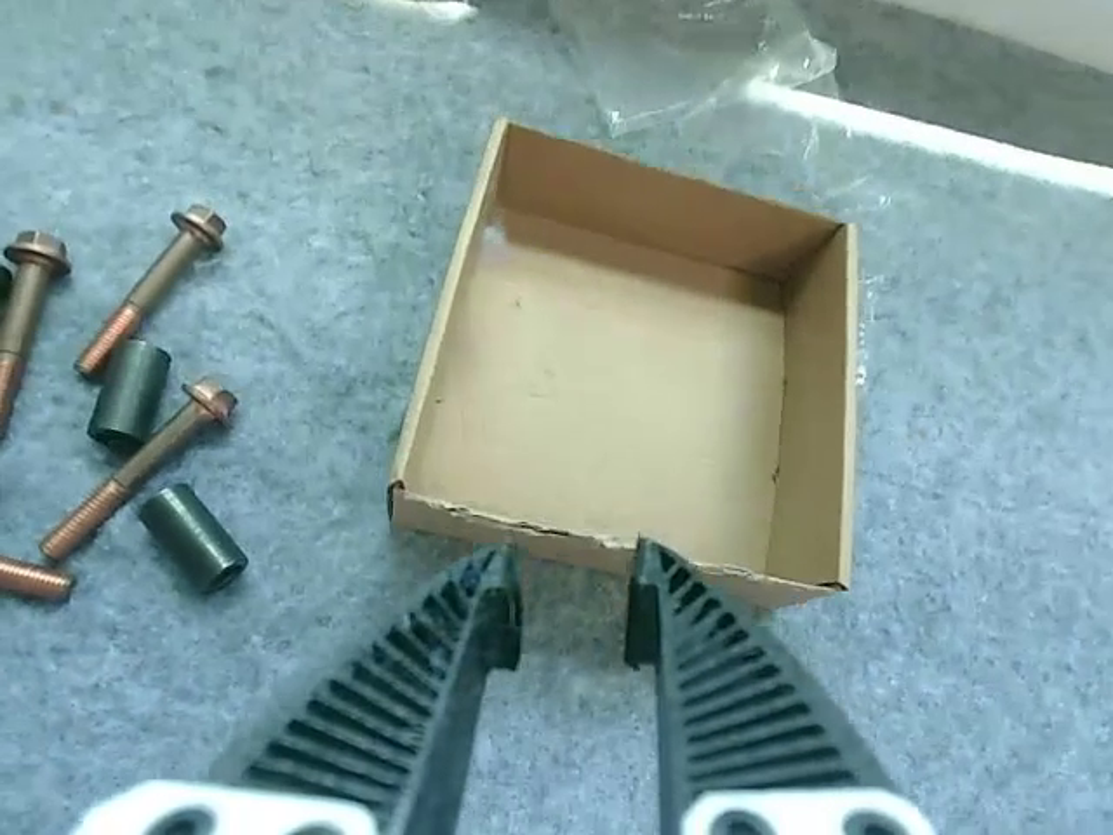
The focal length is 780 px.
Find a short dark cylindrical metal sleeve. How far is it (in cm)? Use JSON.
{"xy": [176, 517], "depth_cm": 25.1}
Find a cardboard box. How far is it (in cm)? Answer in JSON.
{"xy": [635, 373], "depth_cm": 32.5}
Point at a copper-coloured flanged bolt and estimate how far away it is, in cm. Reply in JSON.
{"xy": [211, 404], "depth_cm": 26.8}
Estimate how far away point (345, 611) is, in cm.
26.5
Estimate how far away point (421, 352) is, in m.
0.308
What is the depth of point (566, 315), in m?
0.328
